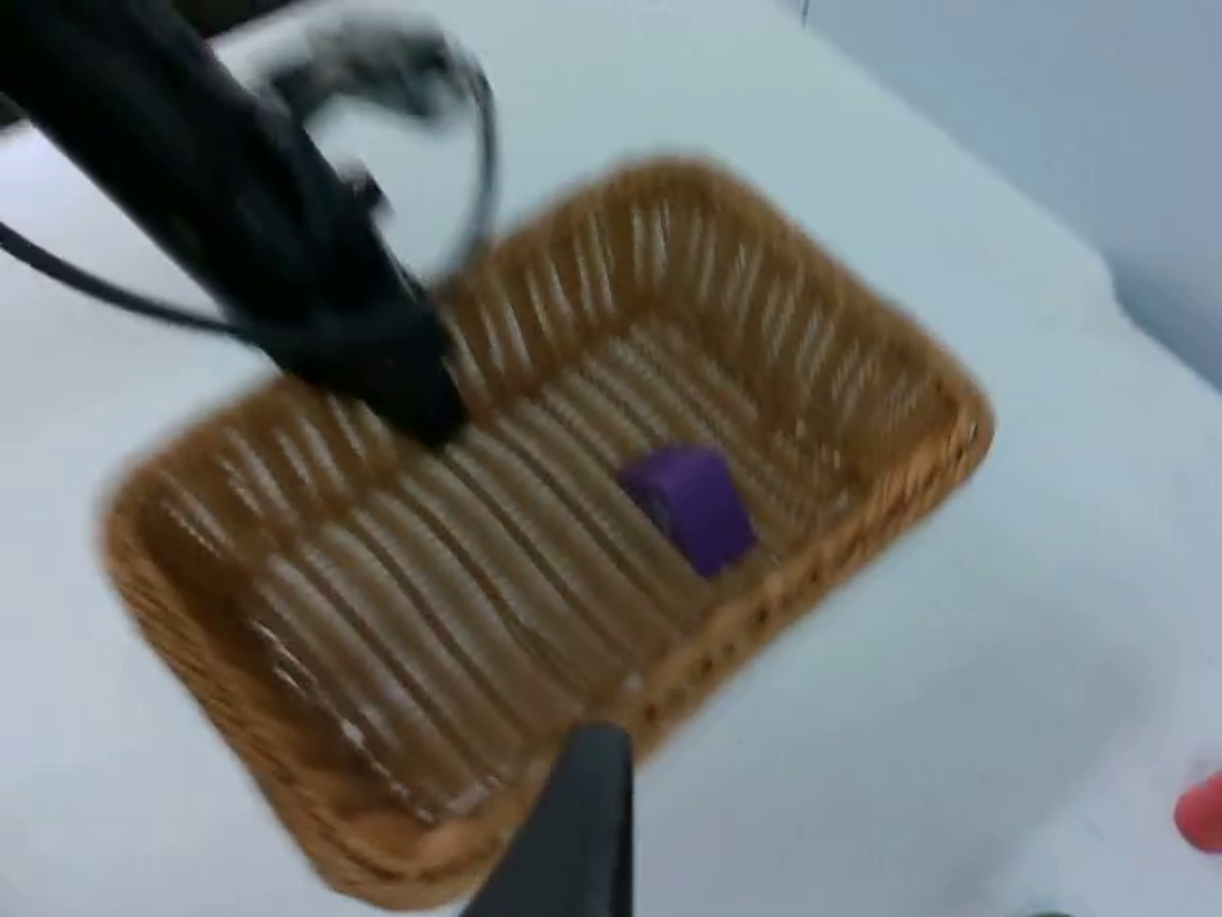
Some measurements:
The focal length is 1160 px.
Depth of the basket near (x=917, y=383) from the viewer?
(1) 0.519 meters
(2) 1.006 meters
1
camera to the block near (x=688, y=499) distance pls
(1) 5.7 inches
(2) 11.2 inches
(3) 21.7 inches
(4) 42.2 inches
3
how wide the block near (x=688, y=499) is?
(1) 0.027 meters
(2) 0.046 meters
2
